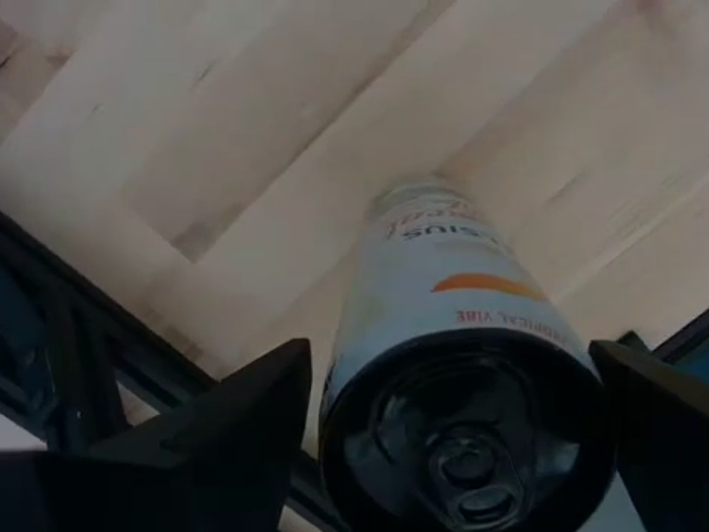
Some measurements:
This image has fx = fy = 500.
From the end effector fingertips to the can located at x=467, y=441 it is 0.9 in.
